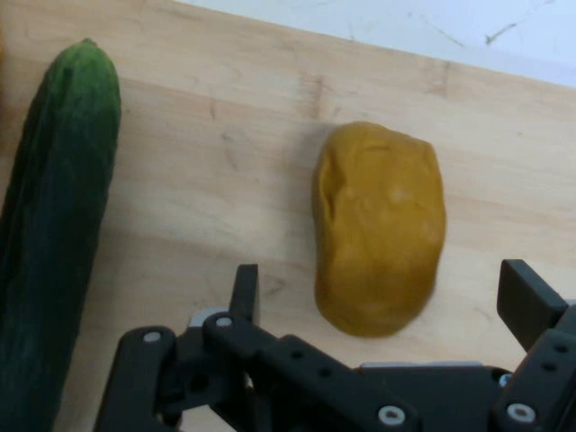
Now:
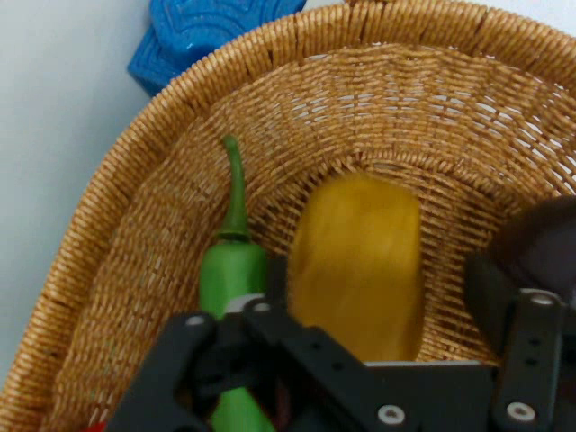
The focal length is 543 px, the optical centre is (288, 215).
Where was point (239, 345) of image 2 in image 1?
moved
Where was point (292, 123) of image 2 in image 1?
out of view
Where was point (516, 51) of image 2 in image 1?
out of view
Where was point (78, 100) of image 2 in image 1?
out of view
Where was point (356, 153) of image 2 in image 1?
out of view
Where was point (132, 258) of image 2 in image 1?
out of view
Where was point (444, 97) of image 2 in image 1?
out of view
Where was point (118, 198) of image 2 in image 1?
out of view
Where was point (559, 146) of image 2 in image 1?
out of view
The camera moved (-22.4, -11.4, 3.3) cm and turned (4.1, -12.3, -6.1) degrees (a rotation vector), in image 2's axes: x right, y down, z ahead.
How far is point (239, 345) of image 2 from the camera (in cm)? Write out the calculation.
Same point in image 1: it moved, so can't triangulate
Depth by eye ≈ 13.3 cm
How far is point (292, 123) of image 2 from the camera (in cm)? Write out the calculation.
Same point in image 1: out of view, so can't triangulate
Depth by eye ≈ 26.4 cm
